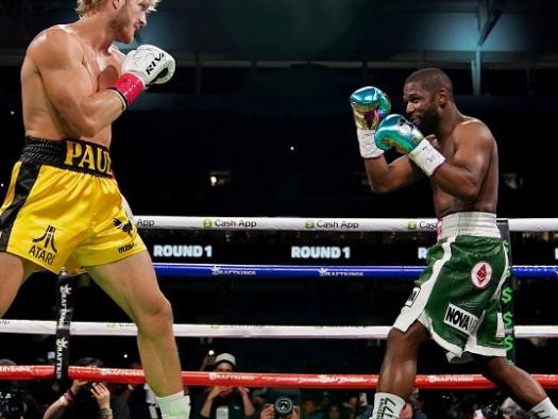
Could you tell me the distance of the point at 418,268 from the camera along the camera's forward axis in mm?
4235

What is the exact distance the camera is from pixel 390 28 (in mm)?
14522

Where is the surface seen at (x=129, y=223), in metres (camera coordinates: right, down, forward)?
(-0.47, 0.04, 3.05)

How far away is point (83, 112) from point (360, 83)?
39.2 feet

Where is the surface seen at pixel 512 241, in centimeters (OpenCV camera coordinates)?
(375, 51, 1543)

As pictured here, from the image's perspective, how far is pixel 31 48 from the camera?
2.93m

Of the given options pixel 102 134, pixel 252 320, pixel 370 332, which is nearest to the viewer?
pixel 102 134

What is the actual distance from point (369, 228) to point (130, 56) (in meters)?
1.82

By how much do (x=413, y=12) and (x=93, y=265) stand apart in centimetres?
1222

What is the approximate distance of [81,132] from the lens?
9.41ft

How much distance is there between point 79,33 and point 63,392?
223 centimetres

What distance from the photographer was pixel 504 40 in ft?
47.2

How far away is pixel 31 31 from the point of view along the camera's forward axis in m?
14.0

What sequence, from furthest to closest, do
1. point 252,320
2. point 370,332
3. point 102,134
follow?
1. point 252,320
2. point 370,332
3. point 102,134

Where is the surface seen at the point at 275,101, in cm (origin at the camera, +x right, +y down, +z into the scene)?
(-5, -165, 1461)

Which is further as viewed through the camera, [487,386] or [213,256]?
[213,256]

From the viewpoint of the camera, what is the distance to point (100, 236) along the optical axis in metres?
2.97

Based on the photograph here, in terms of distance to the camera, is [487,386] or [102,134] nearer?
[102,134]

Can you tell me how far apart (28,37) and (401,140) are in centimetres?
1181

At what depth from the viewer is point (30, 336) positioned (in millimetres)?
13828

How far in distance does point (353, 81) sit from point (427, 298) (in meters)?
11.7

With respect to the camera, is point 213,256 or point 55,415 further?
point 213,256

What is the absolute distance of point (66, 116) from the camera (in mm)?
2845
